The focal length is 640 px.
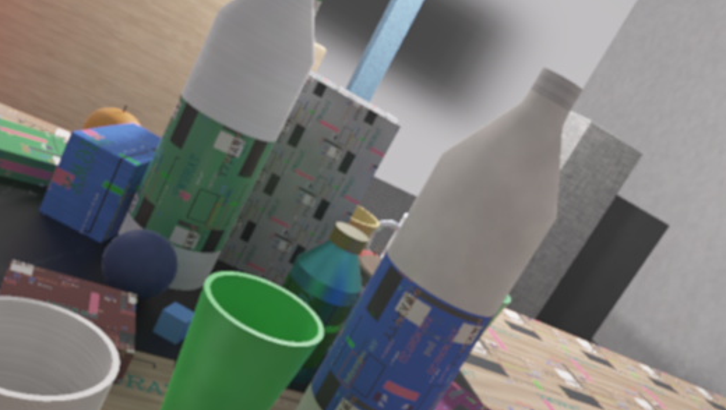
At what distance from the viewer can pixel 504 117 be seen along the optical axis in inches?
16.15

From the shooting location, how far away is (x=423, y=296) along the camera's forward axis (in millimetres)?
404

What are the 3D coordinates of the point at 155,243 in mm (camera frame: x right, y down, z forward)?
(-162, 31, 517)

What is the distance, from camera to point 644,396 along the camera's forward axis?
3.339 ft

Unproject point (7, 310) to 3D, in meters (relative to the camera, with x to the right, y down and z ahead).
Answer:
(-0.174, 0.053, 0.327)

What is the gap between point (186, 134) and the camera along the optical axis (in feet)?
1.795

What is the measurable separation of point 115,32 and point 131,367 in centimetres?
148.9

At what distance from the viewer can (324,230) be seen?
679 mm

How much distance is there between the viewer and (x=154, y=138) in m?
0.678

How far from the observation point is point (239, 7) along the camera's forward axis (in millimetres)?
533

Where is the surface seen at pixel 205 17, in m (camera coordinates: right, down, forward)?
(-0.413, -0.496, 1.785)

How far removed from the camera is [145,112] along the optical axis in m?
1.834

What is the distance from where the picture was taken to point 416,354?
410mm

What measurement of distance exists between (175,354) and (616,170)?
1.795 meters
